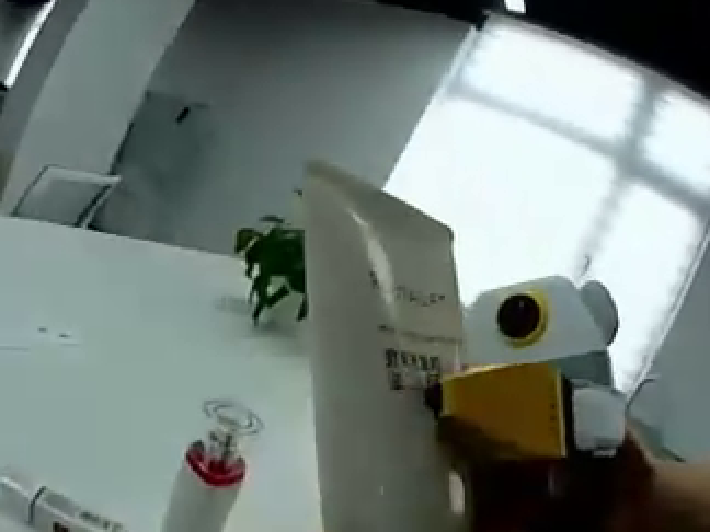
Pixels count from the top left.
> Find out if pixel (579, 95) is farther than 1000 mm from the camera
yep
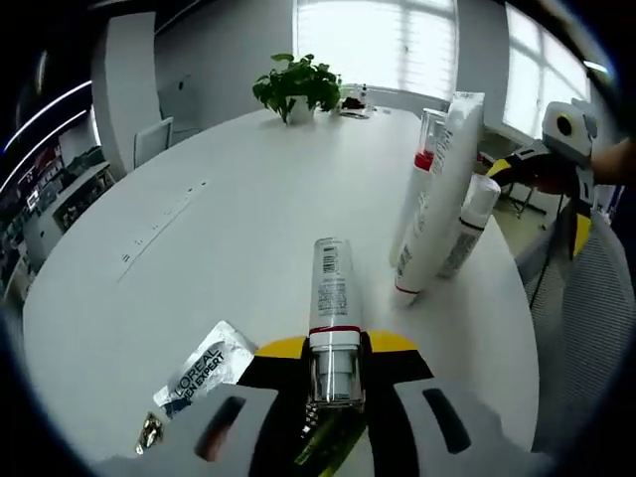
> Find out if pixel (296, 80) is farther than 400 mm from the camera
yep
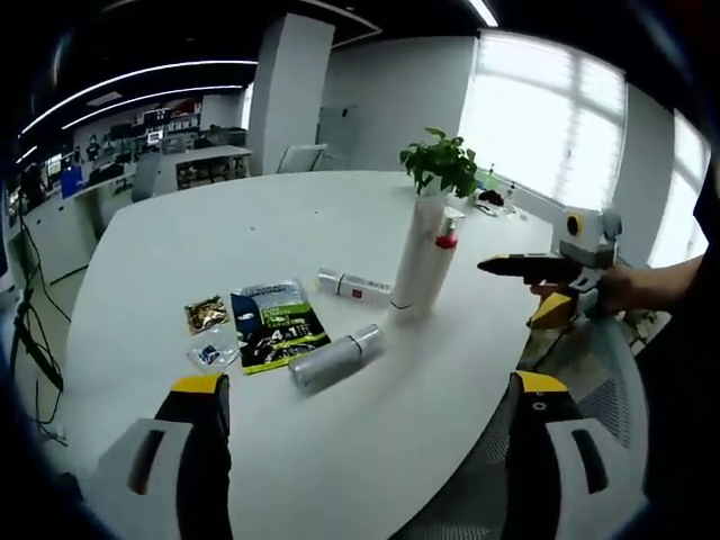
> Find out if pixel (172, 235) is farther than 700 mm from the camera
nope
